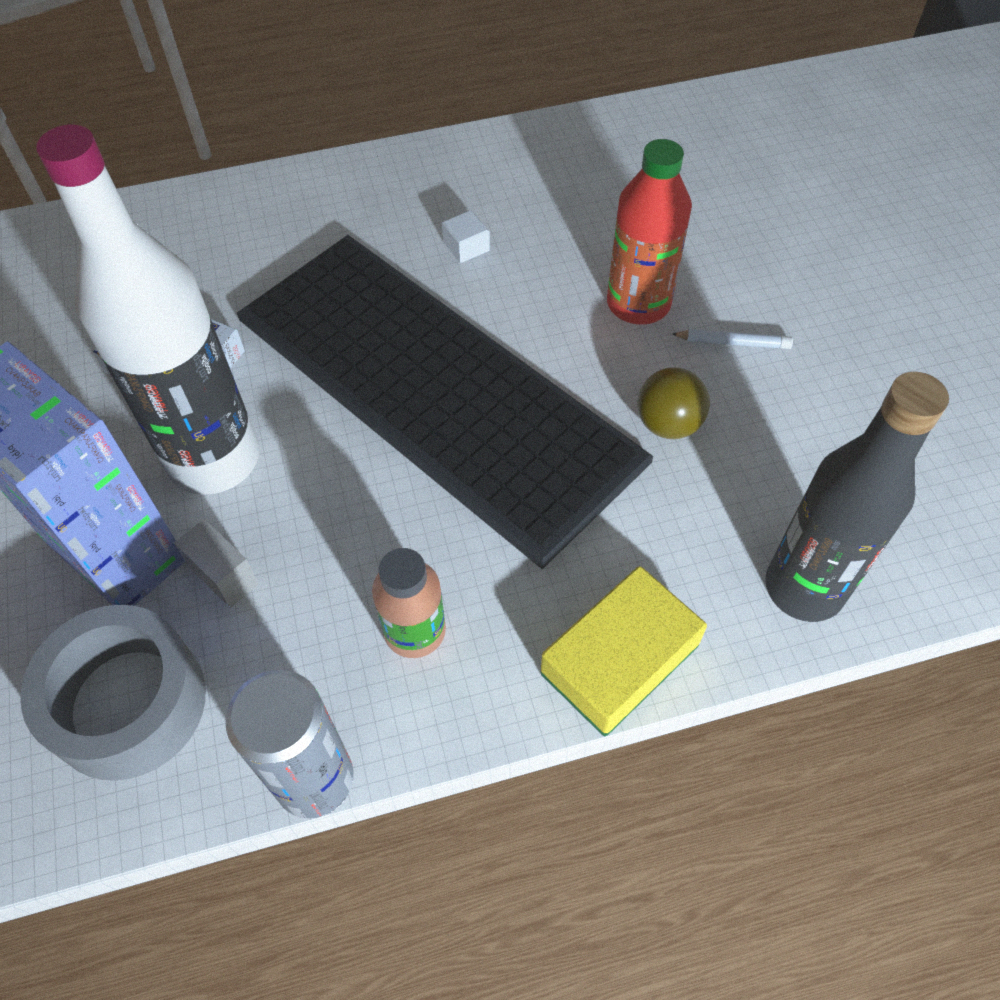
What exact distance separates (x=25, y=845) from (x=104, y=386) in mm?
373

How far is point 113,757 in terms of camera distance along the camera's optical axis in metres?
0.61

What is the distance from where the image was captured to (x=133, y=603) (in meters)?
0.71

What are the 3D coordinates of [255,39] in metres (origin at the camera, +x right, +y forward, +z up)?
(-0.632, 2.501, 1.191)

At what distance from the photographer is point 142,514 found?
0.66 meters

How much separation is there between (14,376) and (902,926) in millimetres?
1380

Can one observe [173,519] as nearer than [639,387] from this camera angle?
Yes

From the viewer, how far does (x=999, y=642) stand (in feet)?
5.33

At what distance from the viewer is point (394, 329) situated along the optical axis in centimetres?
82.2

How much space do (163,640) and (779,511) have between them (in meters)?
0.46

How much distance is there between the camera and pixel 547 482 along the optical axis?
2.434 ft

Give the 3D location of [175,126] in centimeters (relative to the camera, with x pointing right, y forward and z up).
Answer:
(-78.0, 232.6, 89.8)

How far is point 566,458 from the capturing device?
2.482ft

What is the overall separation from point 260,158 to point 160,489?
1.72 m

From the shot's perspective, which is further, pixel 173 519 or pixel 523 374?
pixel 523 374

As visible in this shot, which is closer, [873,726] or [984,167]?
[984,167]

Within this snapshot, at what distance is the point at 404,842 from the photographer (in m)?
1.47
